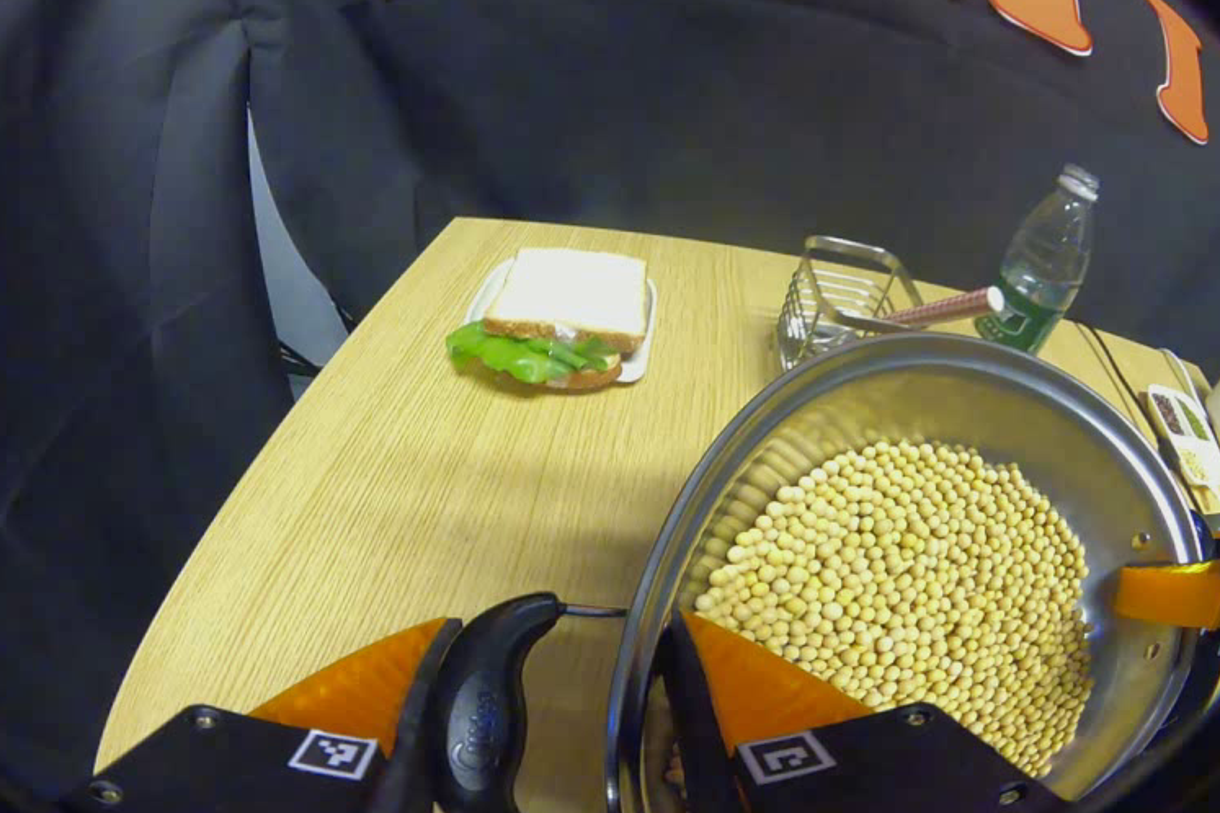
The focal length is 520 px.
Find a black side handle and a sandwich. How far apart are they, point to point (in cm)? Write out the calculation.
Black side handle: pixel (479, 694), depth ≈ 9.7 cm
Sandwich: pixel (559, 332), depth ≈ 29.0 cm
Gap across the image ≈ 11.2 cm
Depth gap = 29.0 - 9.7 = 19.3 cm
Straight-line distance = √(gap across the image² + depth gap²) = √(11.2² + 19.3²) = 22.3 cm
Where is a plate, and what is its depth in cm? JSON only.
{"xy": [631, 368], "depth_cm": 30.8}
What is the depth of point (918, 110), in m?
0.32
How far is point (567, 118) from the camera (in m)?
0.45
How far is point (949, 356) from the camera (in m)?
0.16
